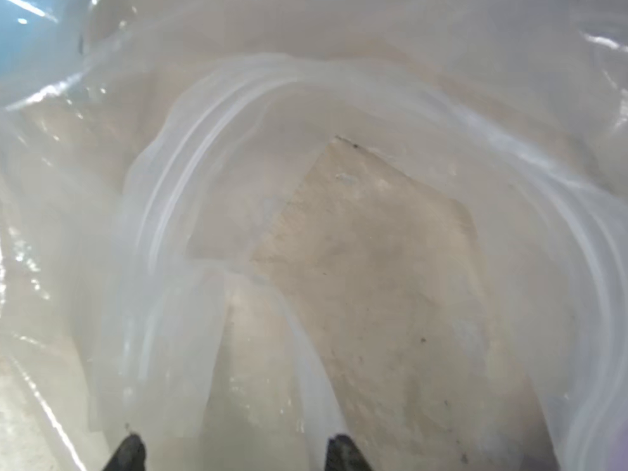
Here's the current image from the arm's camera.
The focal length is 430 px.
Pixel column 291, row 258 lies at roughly 165 millimetres from the camera.
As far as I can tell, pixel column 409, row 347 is 173 millimetres from the camera.
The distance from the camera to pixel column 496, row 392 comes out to 180 millimetres.
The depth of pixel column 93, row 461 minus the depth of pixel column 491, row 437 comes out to -48 millimetres.
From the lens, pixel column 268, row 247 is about 163 millimetres away.
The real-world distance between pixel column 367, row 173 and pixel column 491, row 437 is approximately 104 millimetres.
